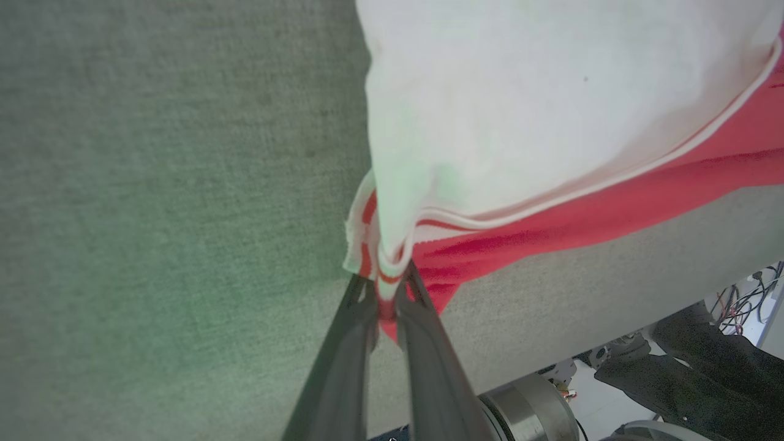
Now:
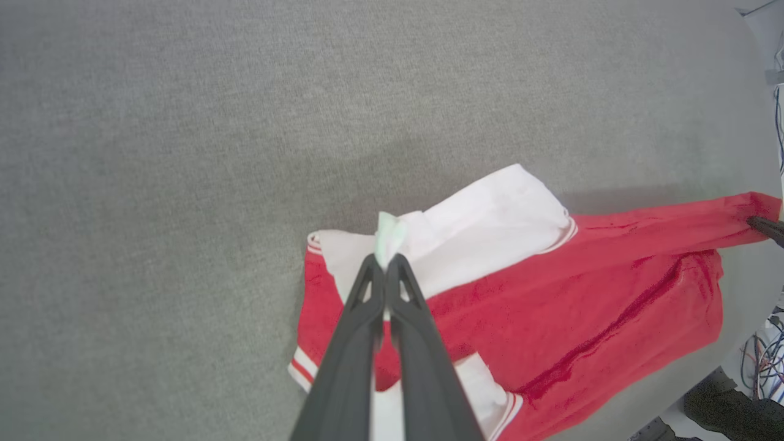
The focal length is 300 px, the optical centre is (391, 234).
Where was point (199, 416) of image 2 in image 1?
out of view
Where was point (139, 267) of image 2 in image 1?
out of view
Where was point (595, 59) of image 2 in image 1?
out of view
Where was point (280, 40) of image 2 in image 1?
out of view
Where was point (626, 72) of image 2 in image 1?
out of view
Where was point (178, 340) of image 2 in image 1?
out of view
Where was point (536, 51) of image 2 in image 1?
out of view
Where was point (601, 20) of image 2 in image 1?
out of view
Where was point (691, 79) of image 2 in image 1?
out of view
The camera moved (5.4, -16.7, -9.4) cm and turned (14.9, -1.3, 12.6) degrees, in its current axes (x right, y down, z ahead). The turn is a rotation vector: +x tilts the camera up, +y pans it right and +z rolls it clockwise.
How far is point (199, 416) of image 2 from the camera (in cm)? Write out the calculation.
Match in image 1: out of view, so can't triangulate
Estimated depth ≈ 16.7 cm
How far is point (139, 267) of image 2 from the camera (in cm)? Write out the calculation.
Match in image 1: out of view, so can't triangulate
Estimated depth ≈ 15.8 cm
